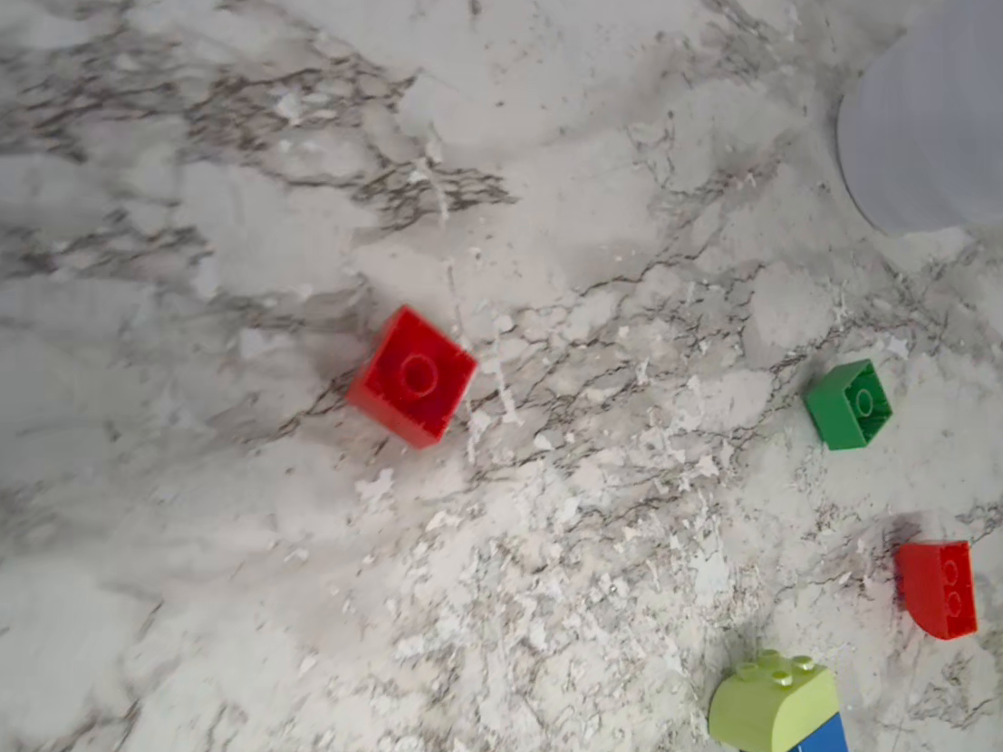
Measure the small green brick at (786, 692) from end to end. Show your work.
Actual size ≈ 5.3 cm
Opposite edges: (722, 742), (821, 666)
Size in the image = sqrt((821 - 722)^2 + (742 - 666)^2) = 125 px
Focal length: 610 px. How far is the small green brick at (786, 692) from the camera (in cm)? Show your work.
Depth = focal length * actual size / size in the image = 610 * 5.3 / 125 = 25.9 cm
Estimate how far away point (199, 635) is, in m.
0.186
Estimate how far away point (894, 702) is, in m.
0.338
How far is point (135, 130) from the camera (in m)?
0.189
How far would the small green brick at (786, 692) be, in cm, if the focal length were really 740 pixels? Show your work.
Depth = focal length * actual size / size in the image = 740 * 5.3 / 125 = 31.4 cm
